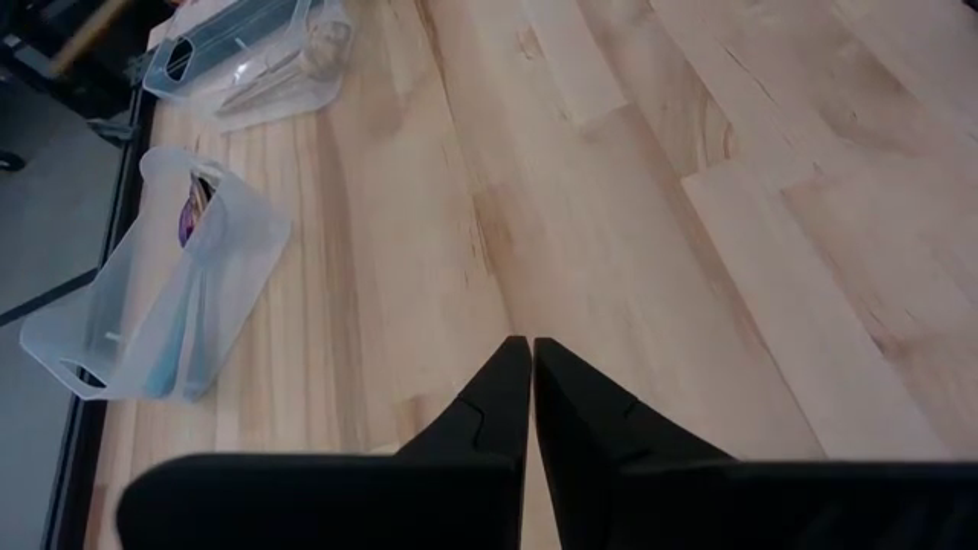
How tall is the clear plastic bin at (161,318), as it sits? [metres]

0.079 m

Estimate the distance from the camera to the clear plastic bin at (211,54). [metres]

0.626 m

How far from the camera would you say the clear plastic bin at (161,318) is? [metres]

0.394 m

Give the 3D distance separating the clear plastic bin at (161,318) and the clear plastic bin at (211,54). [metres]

0.406 m

